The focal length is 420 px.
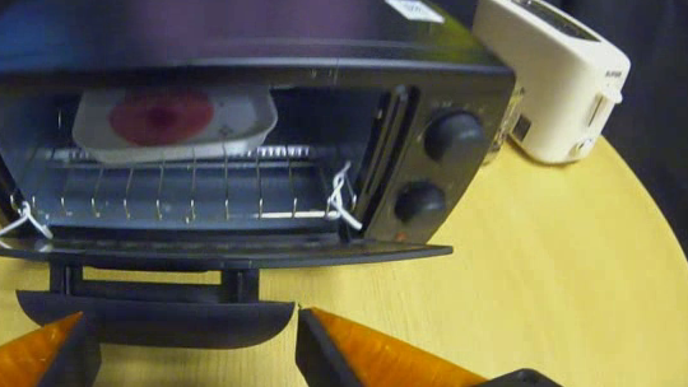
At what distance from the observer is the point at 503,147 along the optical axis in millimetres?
472

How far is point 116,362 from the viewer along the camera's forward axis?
217 millimetres

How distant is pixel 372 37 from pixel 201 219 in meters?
0.178

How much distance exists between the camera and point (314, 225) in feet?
0.962

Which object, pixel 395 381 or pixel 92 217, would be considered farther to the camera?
pixel 92 217

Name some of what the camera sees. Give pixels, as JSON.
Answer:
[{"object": "food", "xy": [172, 120]}, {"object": "white toaster", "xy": [554, 75]}]

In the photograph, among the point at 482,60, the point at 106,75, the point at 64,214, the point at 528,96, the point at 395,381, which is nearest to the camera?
the point at 395,381

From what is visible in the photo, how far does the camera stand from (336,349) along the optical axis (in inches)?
4.92

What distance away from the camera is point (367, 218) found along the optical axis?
261mm

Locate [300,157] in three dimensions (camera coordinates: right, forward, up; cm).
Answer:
(-3.5, 33.5, 3.3)

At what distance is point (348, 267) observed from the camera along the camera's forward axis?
0.309 meters

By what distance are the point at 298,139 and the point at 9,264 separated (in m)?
0.263

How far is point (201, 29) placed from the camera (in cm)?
18.3

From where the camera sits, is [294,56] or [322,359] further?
[294,56]

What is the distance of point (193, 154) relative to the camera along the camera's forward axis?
0.296 m

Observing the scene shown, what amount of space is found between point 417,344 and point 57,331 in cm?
23.2

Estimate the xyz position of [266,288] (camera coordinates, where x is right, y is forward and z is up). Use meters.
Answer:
(-0.050, 0.282, -0.076)

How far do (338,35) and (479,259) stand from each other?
0.791 ft
